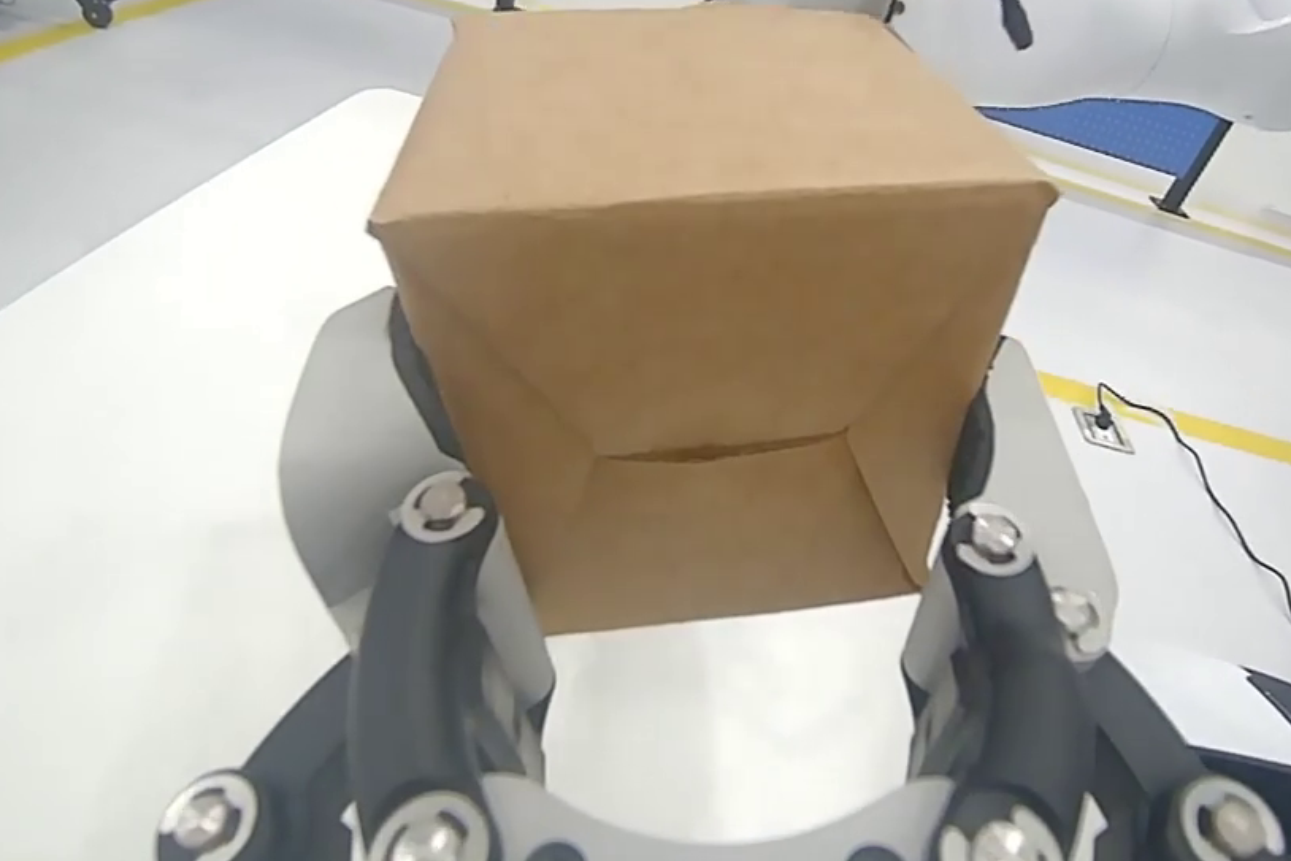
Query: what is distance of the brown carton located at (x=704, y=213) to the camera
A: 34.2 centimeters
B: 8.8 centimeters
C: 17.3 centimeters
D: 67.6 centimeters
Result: B
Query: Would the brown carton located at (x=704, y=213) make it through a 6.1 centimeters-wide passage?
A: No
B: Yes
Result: A
